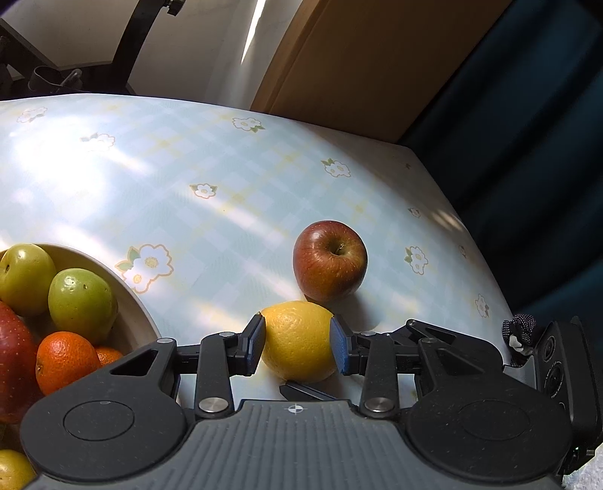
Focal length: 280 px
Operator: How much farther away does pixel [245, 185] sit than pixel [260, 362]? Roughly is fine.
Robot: 9 centimetres
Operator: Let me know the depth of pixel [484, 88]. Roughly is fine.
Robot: 40 centimetres
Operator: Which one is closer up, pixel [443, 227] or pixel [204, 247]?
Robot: pixel [204, 247]
